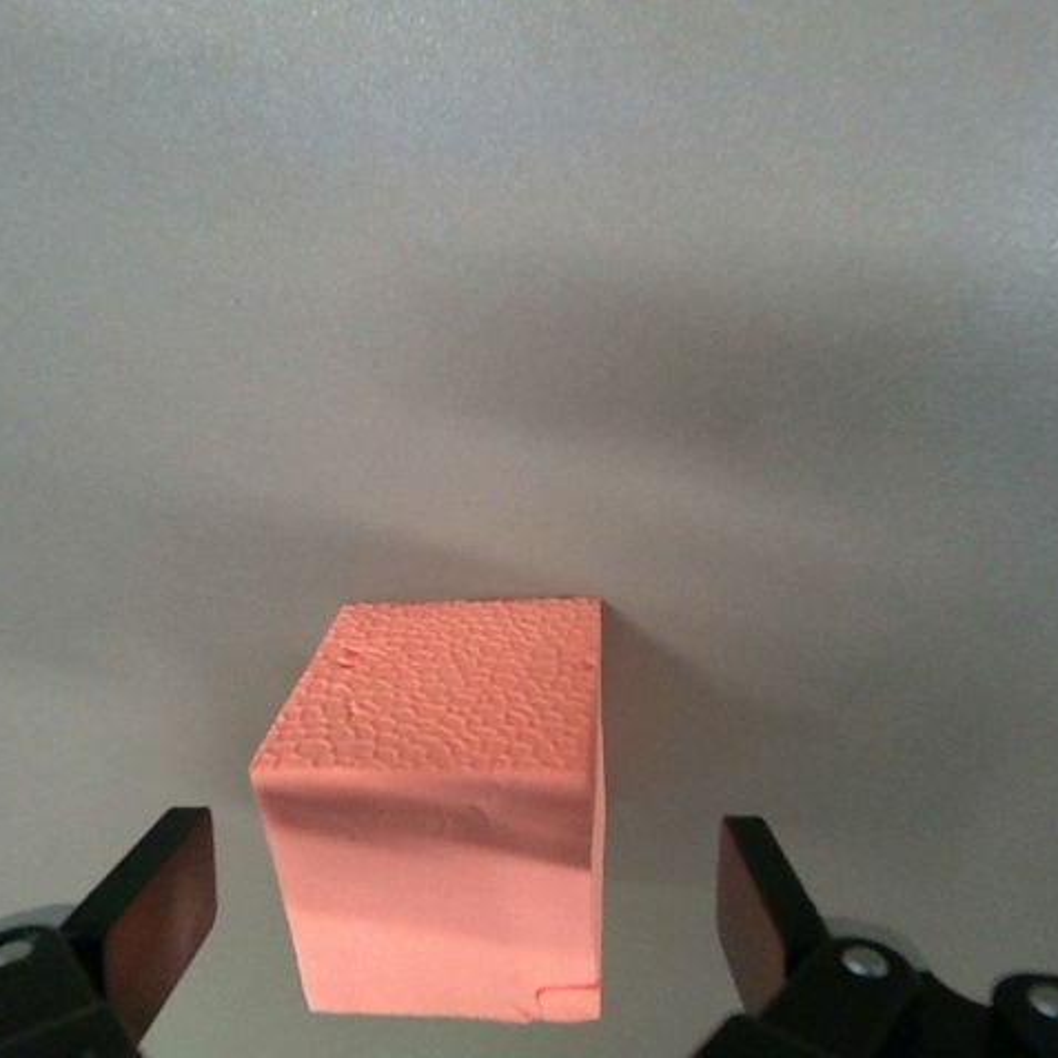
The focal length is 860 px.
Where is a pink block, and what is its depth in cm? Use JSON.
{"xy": [429, 768], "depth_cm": 14.6}
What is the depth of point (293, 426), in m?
0.184
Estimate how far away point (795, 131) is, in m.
0.153
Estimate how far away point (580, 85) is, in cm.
15.3
